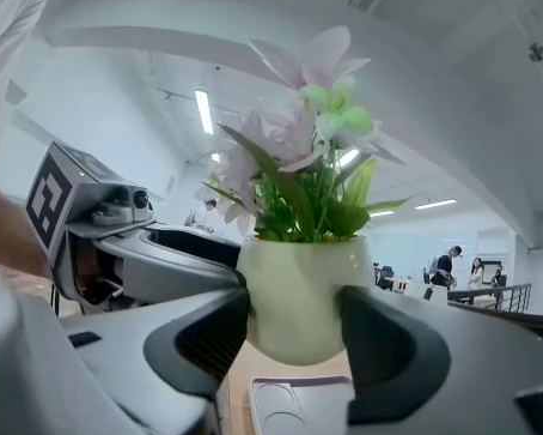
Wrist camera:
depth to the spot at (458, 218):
3.33 m.
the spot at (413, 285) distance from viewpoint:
0.50 m.
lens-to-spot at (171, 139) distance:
4.63 m.
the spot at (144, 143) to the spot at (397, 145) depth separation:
0.73 m.
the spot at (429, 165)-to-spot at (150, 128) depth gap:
0.49 m.
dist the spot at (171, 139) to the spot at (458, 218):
8.26 m.
